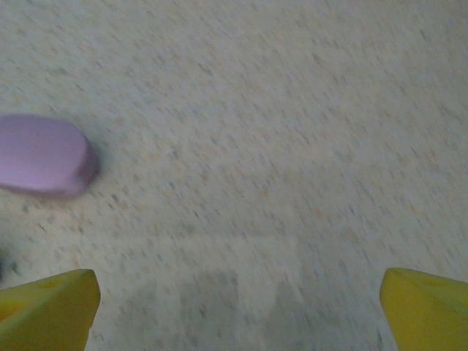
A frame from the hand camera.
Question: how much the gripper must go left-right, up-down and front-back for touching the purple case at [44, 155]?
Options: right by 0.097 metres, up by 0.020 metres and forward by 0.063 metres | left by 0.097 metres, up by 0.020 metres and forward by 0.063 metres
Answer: left by 0.097 metres, up by 0.020 metres and forward by 0.063 metres

